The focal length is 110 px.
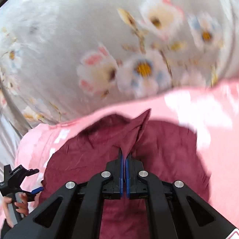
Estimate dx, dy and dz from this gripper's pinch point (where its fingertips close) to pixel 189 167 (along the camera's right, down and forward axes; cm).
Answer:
(13.4, 5.6, 5.4)

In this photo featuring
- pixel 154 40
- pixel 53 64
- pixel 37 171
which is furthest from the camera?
pixel 53 64

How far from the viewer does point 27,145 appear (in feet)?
1.700

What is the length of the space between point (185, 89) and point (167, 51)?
0.181 m

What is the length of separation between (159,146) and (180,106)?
0.693 feet

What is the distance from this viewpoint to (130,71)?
0.413 m

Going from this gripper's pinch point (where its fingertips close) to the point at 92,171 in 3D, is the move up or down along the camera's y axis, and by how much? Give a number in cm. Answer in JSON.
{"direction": "down", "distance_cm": 10.4}

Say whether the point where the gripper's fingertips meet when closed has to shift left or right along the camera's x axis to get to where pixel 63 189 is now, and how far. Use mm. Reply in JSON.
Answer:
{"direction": "left", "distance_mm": 44}

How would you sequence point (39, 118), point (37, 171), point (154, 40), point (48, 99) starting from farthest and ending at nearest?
point (39, 118)
point (48, 99)
point (154, 40)
point (37, 171)

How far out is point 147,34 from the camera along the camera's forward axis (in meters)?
0.303

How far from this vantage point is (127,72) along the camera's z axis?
418 millimetres

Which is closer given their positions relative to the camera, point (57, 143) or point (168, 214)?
point (168, 214)

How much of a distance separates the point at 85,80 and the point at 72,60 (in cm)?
10.0

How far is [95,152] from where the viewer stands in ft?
1.139

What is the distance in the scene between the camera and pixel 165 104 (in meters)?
0.418

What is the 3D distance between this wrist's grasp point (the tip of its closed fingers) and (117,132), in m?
0.246

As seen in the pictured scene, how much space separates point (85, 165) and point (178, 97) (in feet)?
1.404

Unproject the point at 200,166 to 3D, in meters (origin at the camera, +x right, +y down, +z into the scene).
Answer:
(0.159, 0.093, 0.168)

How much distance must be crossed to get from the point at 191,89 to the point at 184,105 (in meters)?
0.112

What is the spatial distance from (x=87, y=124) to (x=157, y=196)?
49.5 centimetres

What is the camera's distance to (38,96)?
0.482 metres

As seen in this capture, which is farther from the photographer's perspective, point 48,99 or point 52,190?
point 48,99

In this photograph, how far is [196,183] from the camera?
0.496 feet

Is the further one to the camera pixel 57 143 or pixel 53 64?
pixel 57 143

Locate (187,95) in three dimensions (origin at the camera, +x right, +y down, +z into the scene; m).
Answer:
(0.278, -0.103, 0.398)

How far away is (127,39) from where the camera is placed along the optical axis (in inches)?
12.63

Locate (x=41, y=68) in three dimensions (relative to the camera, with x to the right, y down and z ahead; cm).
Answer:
(-34.2, -22.4, 37.4)
